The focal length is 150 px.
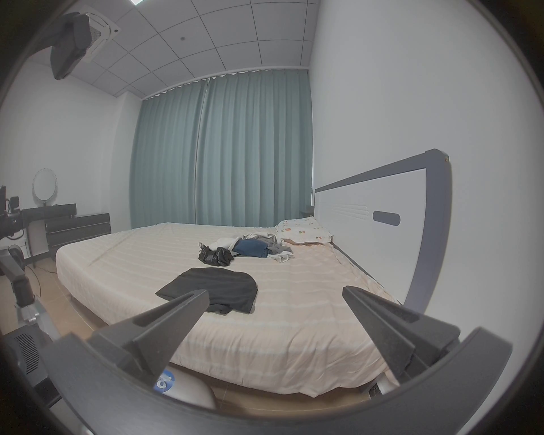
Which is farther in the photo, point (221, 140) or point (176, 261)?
point (221, 140)

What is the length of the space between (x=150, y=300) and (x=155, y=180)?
98.42 inches

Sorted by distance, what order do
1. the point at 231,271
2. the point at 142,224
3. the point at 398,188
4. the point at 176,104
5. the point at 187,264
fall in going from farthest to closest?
the point at 142,224 → the point at 176,104 → the point at 187,264 → the point at 231,271 → the point at 398,188

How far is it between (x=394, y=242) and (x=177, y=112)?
313.3 cm

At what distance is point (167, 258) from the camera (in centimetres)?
69.3

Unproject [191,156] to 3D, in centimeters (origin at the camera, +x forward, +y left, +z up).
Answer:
(197.1, 122.4, 94.1)

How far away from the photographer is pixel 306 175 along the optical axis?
1.905 metres

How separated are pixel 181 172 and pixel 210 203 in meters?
0.701

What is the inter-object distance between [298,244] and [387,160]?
752mm

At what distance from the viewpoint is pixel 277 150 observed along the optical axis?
6.207 ft

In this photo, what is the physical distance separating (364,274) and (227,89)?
9.230 ft

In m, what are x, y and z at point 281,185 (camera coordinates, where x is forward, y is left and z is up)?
(1.961, -0.132, 0.440)

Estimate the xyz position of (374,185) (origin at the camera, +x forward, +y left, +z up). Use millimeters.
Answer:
(508, -409, 129)

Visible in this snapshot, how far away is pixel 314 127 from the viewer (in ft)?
5.440

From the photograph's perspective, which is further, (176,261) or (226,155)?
(226,155)

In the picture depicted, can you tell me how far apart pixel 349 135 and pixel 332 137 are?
339 mm

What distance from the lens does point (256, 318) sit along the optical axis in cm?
35.7

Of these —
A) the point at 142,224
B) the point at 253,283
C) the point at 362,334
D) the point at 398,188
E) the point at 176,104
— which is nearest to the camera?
the point at 362,334

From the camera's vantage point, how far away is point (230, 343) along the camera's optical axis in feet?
0.968

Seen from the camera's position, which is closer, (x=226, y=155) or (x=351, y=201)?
(x=351, y=201)

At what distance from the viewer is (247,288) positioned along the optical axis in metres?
0.470

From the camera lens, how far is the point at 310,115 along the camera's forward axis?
1790 mm

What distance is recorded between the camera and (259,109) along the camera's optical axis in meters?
1.827
